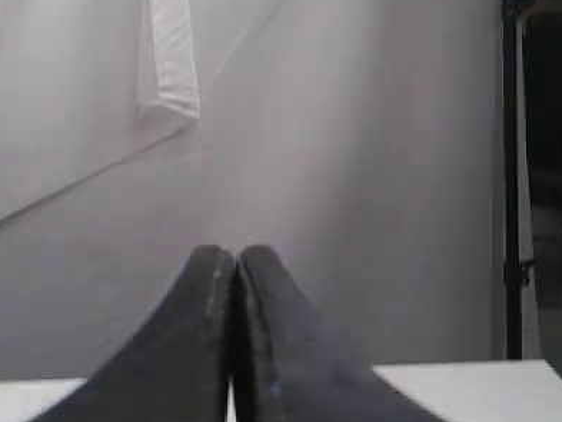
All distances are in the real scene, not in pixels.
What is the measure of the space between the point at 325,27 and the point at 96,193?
48.0 centimetres

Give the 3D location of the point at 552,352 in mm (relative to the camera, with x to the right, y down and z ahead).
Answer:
(951, 490, 2662)

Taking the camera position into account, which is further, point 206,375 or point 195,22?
point 195,22

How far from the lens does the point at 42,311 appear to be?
1.187 m

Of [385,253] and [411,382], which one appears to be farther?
[385,253]

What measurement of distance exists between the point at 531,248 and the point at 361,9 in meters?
0.480

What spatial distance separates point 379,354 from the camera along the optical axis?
1.233 m

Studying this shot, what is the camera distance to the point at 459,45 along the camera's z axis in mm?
1185

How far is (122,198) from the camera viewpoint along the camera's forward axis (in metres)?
1.182

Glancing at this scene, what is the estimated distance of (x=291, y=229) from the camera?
47.42 inches

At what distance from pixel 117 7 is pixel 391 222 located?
581 millimetres

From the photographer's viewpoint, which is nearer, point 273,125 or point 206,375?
point 206,375

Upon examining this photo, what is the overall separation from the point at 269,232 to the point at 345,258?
0.133 m

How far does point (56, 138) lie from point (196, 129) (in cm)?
23.4

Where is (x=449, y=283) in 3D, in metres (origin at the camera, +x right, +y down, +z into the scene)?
(0.281, 0.120, 1.235)

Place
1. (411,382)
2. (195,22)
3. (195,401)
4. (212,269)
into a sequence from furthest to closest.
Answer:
(195,22)
(411,382)
(212,269)
(195,401)

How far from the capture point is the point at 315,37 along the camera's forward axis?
1.186 metres

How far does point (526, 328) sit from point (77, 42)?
0.871 meters

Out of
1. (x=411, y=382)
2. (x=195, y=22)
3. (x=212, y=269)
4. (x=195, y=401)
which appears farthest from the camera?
(x=195, y=22)

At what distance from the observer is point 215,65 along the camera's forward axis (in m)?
1.178

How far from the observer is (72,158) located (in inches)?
45.47

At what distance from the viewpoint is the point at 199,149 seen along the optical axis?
1.190 metres

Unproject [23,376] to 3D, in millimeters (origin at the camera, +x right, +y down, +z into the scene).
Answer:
(-434, 278, 1198)
